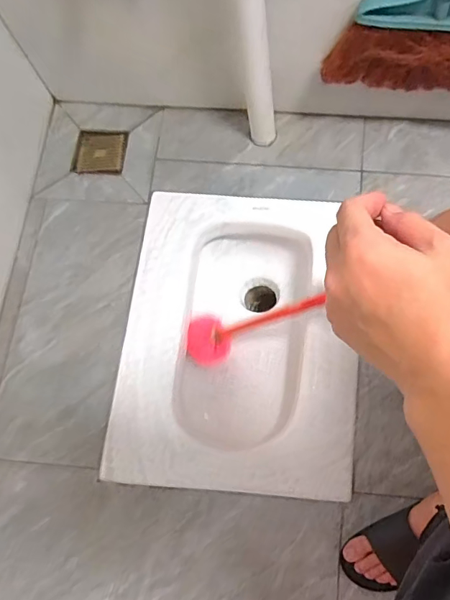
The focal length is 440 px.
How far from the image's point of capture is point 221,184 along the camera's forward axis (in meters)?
0.893

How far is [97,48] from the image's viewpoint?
2.973 ft

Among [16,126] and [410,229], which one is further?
[16,126]

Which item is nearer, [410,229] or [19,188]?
[410,229]

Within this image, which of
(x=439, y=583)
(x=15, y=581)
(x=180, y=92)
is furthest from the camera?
(x=180, y=92)

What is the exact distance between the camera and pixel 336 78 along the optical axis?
78.5cm

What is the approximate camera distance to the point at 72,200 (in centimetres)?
93.0

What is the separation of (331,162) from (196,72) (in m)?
0.295

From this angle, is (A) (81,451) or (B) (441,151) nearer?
(A) (81,451)

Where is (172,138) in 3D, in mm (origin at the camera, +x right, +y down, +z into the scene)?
(-88, -297, 942)

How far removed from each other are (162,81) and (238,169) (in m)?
0.213

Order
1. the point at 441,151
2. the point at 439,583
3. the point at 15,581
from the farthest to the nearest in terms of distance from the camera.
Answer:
the point at 441,151, the point at 15,581, the point at 439,583

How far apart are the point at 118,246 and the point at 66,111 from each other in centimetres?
32.1

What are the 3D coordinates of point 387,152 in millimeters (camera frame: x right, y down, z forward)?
(320, -273, 858)

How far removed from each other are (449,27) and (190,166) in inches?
19.08

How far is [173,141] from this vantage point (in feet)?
3.083

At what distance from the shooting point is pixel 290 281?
2.894 feet

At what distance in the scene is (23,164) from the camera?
2.956ft

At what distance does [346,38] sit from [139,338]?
57.6cm

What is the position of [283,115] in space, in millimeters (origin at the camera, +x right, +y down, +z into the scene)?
(126, -347, 920)

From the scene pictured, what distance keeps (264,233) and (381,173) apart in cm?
24.9

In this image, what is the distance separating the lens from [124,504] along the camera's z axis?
0.675 m

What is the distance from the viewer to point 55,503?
69.3 centimetres
